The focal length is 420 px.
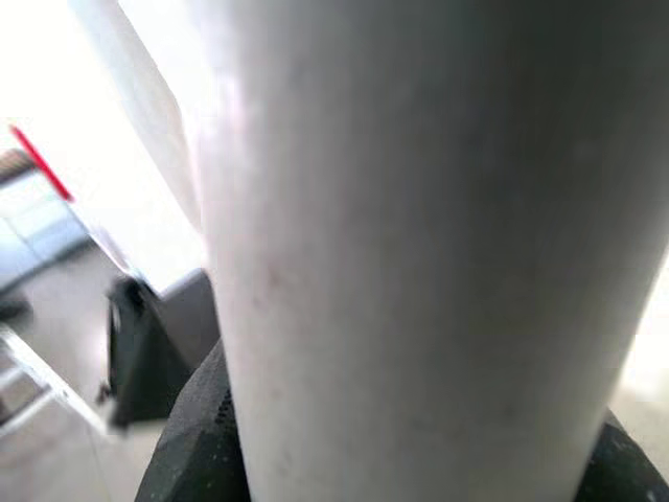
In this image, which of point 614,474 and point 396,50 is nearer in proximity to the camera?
point 396,50

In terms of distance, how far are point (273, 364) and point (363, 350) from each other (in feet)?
0.043

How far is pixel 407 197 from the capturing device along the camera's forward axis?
40 mm

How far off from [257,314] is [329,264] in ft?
0.045

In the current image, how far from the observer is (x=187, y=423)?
0.062m

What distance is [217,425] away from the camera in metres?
0.061

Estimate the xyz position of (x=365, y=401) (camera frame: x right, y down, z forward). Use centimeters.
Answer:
(0.4, 1.8, 5.1)

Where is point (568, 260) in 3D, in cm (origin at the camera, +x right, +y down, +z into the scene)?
(2.4, 0.1, 4.3)

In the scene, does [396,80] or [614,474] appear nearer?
[396,80]

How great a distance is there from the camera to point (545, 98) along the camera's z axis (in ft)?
0.120

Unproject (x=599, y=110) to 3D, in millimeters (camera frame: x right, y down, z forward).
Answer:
(24, -12, 38)

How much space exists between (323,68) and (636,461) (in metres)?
0.070

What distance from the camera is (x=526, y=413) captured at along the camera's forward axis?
0.052 m

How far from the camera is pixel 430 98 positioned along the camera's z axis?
1.46 inches

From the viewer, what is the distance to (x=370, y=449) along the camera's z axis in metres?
0.054

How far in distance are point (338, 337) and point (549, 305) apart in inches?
0.91

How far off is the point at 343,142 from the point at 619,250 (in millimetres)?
32

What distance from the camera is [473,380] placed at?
48 mm

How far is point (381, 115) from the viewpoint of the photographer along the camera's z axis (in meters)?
0.038
